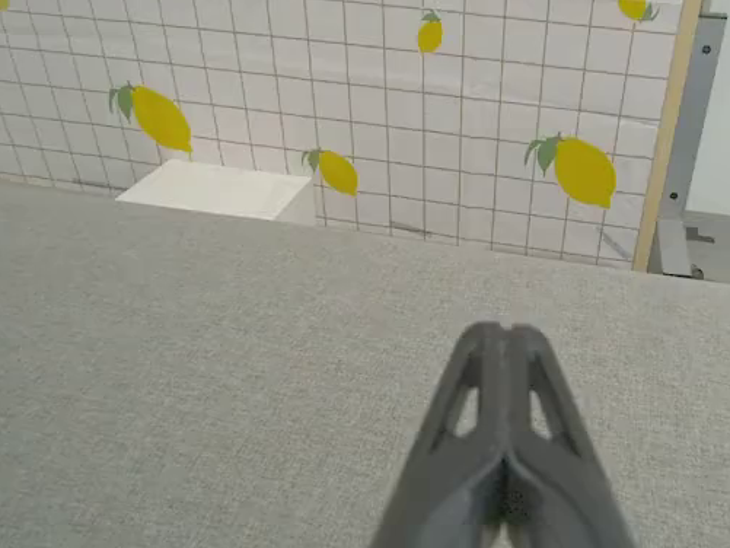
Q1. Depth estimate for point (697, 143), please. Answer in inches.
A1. I'd estimate 38.6 in.

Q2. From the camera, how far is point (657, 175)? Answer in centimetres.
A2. Looks like 84.9 cm.

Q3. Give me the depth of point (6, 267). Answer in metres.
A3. 0.435 m.

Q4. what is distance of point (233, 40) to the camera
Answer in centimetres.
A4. It's roughly 95.5 cm from the lens.

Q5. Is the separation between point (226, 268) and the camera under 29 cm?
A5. no

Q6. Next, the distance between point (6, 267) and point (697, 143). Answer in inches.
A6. Roughly 35.0 in in a straight line.

